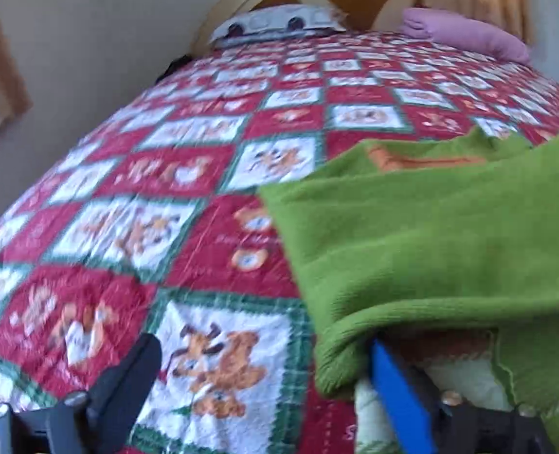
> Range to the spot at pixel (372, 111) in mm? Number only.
330
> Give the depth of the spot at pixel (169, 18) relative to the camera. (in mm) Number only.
1389
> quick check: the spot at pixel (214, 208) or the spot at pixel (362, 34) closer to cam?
spot at pixel (214, 208)
